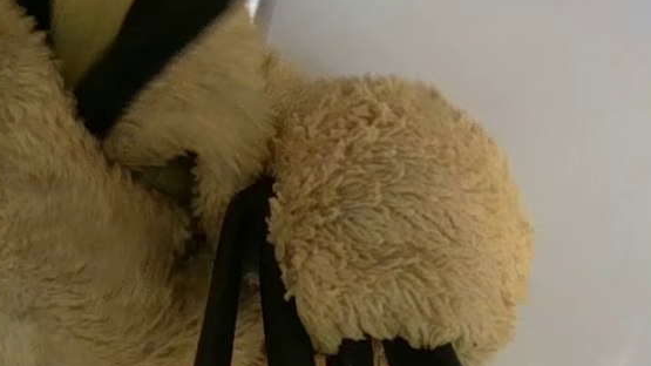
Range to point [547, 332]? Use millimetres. around 217mm
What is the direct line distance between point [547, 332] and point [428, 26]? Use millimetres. around 91mm
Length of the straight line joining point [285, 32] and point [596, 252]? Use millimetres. around 102mm
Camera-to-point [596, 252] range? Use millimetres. around 212mm
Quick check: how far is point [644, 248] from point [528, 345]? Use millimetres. around 40mm
